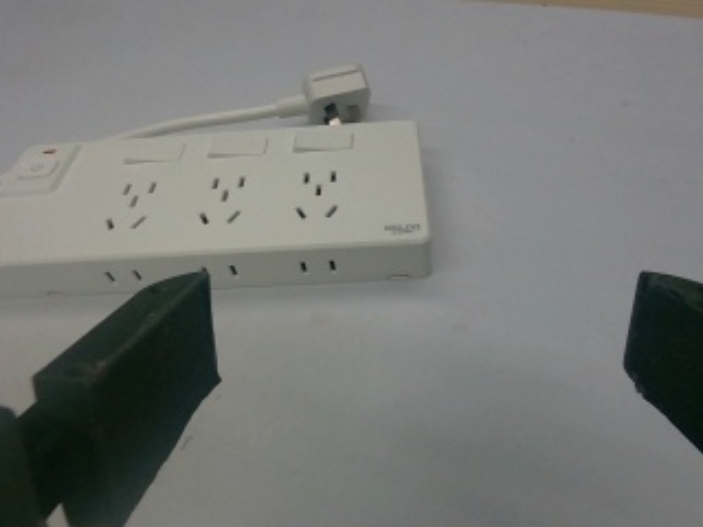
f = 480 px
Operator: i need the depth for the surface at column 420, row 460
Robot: around 165 millimetres
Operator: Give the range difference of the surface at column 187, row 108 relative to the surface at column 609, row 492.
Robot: around 172 millimetres
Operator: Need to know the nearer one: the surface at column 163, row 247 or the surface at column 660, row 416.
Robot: the surface at column 660, row 416
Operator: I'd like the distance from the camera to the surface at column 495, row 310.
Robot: around 201 millimetres
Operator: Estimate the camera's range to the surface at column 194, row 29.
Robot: around 404 millimetres
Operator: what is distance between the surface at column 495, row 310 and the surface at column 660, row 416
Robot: around 70 millimetres
